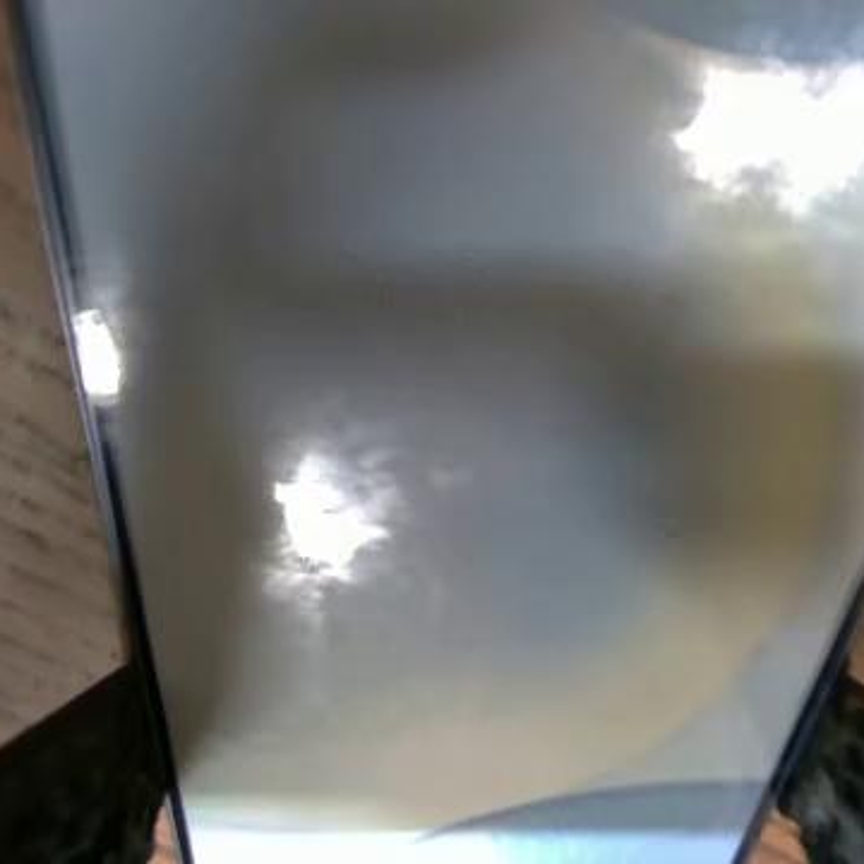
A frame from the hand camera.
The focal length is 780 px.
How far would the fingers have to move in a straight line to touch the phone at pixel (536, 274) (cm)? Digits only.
5.4

